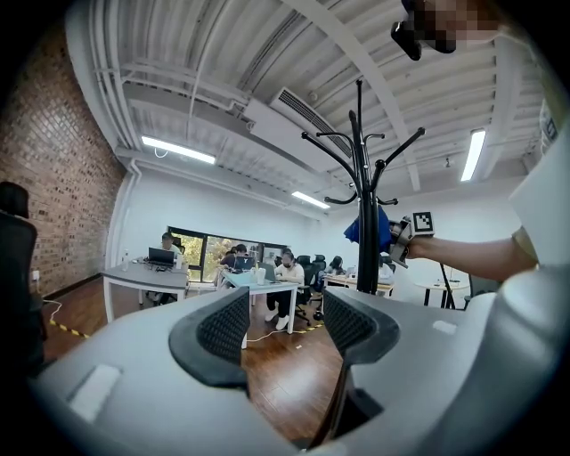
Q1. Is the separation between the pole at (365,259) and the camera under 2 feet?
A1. Yes

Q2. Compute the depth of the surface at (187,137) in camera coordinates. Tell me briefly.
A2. It's roughly 6.2 feet from the lens.

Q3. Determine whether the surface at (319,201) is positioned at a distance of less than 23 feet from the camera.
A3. Yes

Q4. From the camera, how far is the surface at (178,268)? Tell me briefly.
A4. Roughly 4.6 feet.

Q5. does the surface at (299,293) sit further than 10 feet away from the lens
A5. No

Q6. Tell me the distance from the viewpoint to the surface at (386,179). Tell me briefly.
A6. Somewhere near 8.6 feet.

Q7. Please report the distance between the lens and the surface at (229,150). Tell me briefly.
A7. 7.7 feet.

